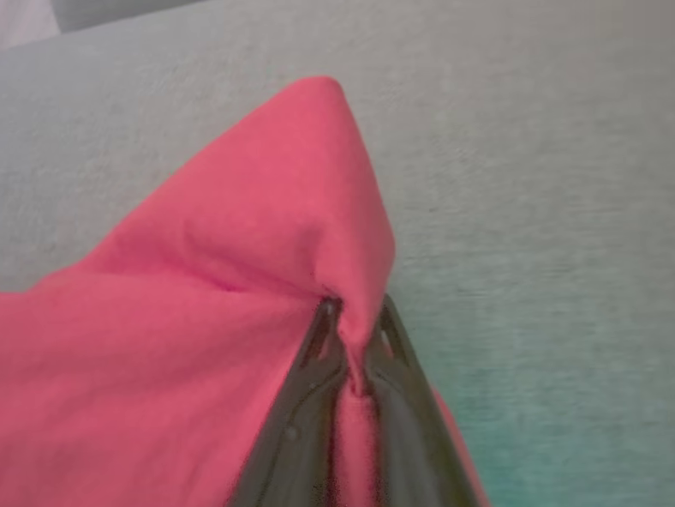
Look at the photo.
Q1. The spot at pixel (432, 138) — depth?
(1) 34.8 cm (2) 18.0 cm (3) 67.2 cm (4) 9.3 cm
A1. 2

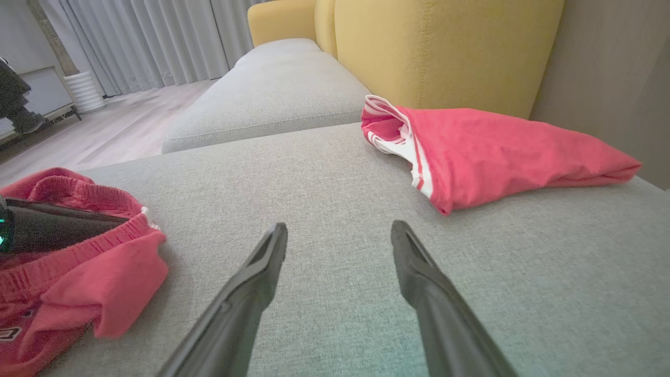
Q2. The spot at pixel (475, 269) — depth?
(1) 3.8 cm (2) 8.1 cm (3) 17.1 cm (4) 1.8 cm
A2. 3

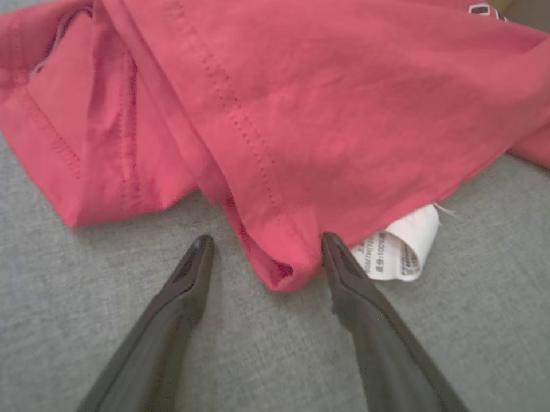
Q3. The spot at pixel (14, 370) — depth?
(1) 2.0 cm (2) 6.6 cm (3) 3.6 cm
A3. 2

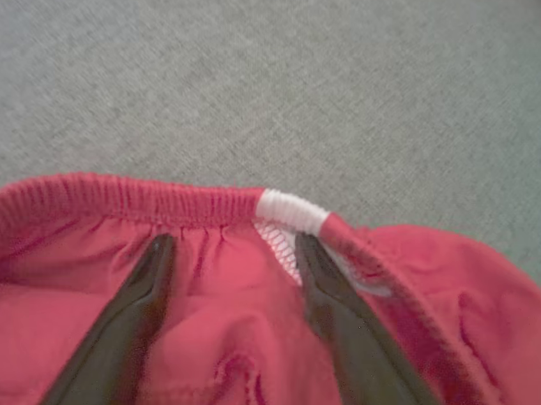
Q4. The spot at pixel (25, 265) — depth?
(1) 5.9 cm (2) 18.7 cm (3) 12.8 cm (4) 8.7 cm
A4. 4

